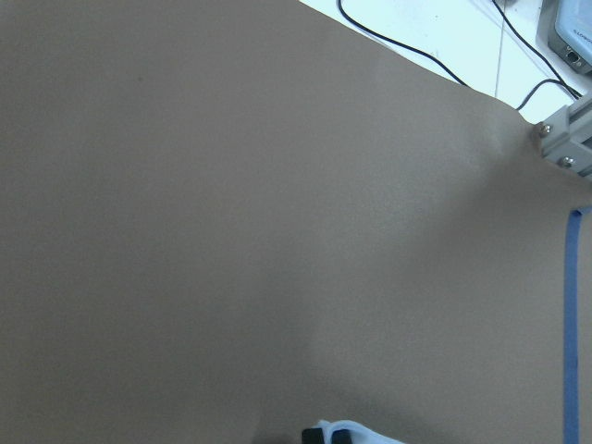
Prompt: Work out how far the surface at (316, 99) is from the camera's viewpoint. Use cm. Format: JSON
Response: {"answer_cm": 26.1}

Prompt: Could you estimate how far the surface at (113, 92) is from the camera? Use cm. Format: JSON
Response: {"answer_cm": 21.8}

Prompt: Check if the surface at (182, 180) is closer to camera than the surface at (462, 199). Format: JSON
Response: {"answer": true}

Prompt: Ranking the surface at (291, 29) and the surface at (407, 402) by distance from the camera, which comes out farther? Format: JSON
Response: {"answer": "surface at (291, 29)"}

